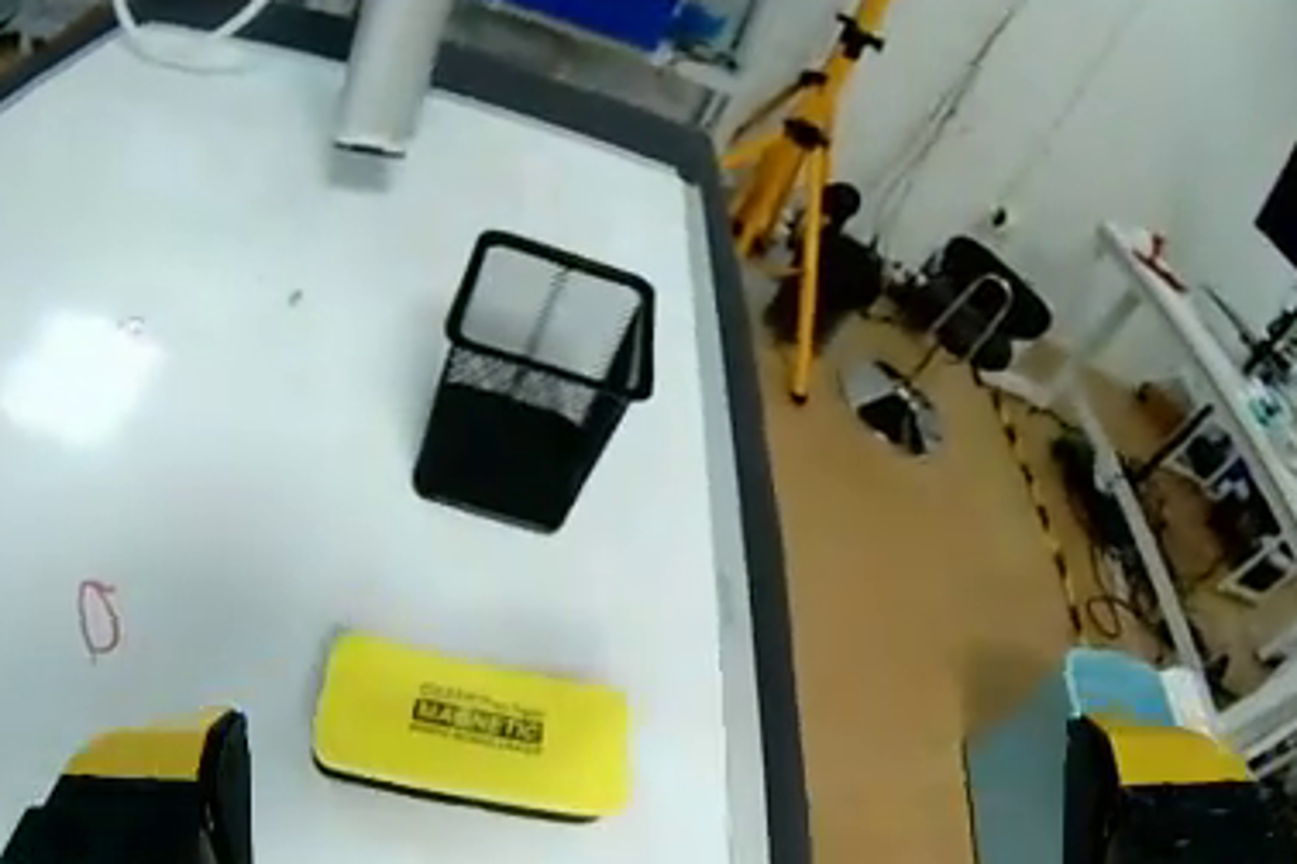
**Question:** How long is the holder from one end to the other? Answer in inches.
**Answer:** 4.7 inches.

**Question:** I'm wondering whether the holder is less wide than 2 inches.
**Answer:** Nope.

**Question:** Work out how far the eraser is from the camera's viewpoint. Answer in inches.
**Answer:** 8.8 inches.

